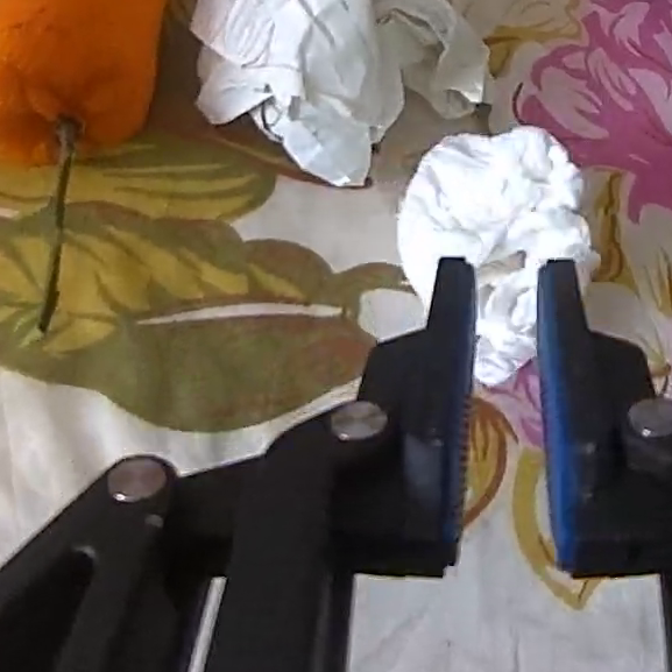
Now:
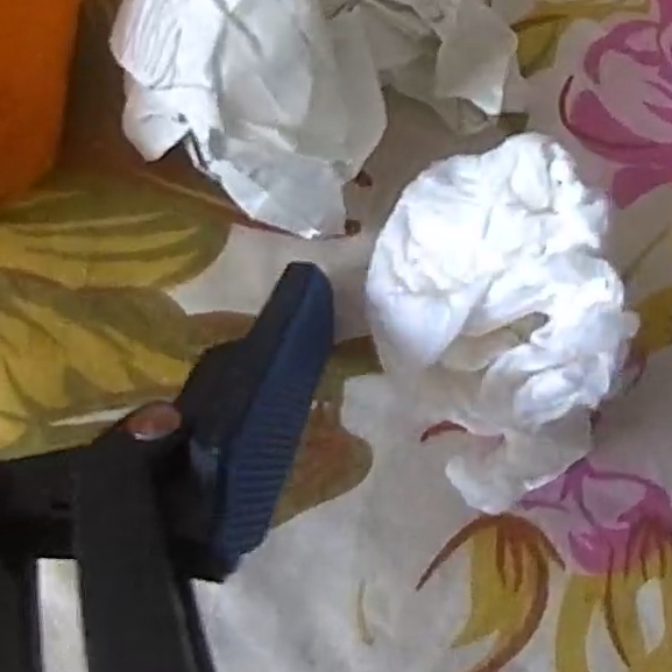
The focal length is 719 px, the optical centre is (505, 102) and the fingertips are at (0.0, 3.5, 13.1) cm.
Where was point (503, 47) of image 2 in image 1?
[480, 56]
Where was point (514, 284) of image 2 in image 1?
[522, 228]
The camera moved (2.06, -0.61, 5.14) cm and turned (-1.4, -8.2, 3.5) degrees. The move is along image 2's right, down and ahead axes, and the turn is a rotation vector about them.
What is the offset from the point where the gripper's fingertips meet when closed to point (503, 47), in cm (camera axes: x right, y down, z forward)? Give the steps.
Same point in image 1: (480, 56)
Lens distortion: small
Without the rotation = (480, 56) rotated by (1.4, 8.2, -3.5) degrees = (580, 36)
Shift in x = 580 - 503 = 77 px
Pixels from centre = 580 - 505 = 75 px
Depth = (focal length · move right - pixels from centre · move ahead) / shift = (719 · 2.06 - 75 · 5.14) / 77 = (1481.14 - 385.5) / 77 = 1095.64 / 77 = 14.2 cm
Right of the camera = (x - centre x) · depth / focal length = (503 - 505) · 14.2 / 719 = 0.0 cm
Down from the camera = (y - centre y) · depth / focal length = (47 - 102) · 14.2 / 719 = -1.1 cm
Offset = (right, down, depth) - fingertips = (0.0, -1.1, 14.2) - (0.0, 3.5, 13.1) = (0.0, -4.6, 1.1) cm
Is that point where the fingertips would close? no
